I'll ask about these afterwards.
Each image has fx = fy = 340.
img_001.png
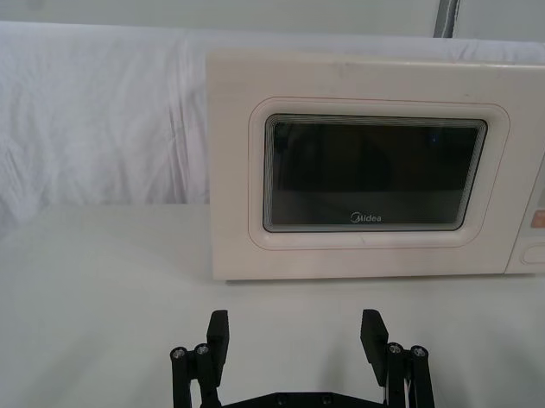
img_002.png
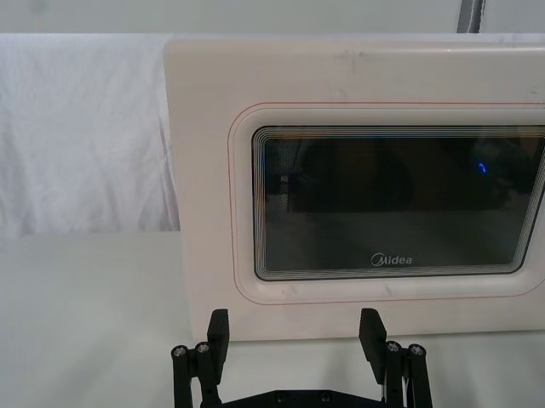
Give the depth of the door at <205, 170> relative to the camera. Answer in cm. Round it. 23 cm
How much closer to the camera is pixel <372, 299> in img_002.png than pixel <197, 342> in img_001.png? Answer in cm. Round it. 4 cm
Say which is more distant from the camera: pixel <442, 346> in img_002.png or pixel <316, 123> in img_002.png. Pixel <442, 346> in img_002.png
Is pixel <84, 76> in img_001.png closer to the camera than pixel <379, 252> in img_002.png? No
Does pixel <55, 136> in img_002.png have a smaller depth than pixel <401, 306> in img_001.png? No
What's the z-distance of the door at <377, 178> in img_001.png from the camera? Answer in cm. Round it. 36 cm
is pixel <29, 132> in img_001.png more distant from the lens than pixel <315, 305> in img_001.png Yes
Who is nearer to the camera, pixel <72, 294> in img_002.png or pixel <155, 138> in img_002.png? Pixel <72, 294> in img_002.png
